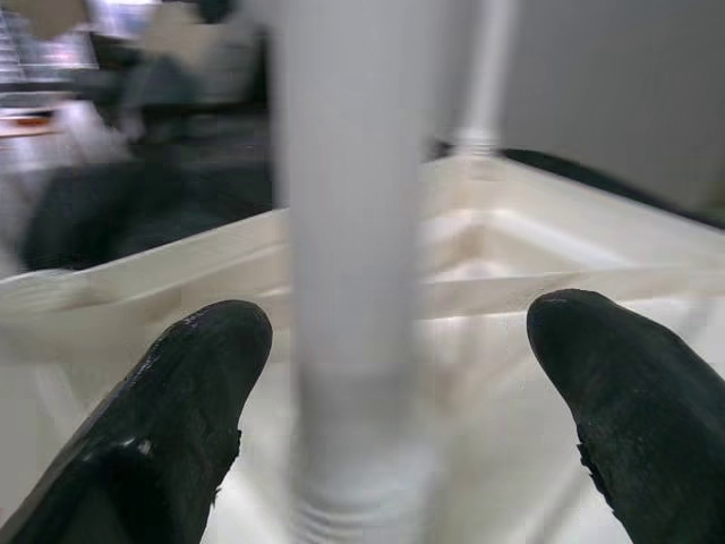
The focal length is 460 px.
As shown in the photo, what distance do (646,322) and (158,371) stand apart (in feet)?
0.260

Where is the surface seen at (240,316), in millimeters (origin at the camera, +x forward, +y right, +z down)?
(90, -25, 10)

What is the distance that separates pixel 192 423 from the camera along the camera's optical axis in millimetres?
66

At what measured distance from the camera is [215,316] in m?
0.085

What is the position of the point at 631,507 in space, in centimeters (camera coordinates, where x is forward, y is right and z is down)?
(6.8, 4.0, 3.6)

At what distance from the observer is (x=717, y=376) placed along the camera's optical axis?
65 millimetres

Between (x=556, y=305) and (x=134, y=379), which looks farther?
(x=556, y=305)

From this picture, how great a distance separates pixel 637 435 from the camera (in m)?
0.067

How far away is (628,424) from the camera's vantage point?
0.068m

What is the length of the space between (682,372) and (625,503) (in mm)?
22

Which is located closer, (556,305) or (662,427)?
(662,427)

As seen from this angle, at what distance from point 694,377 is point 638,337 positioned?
0.010 m

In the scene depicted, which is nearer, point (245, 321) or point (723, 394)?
point (723, 394)

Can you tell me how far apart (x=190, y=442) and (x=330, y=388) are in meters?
0.041

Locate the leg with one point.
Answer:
(350, 283)

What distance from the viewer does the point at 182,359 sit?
0.071 meters

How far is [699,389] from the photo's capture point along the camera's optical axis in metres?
0.063

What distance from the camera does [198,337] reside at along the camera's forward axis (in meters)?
0.077
